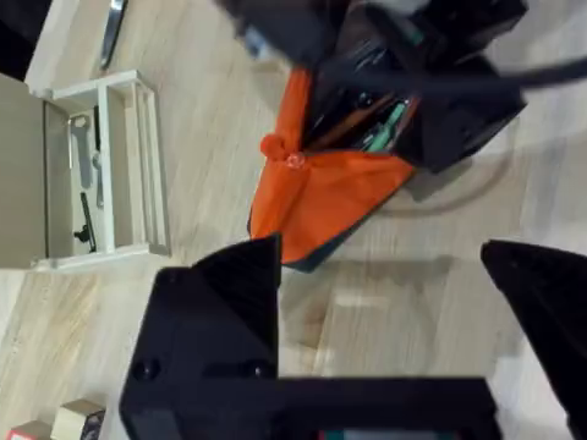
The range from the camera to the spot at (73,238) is 446 millimeters.
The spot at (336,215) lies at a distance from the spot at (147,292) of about 206 millimeters.
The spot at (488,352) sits 364 millimeters from the camera.
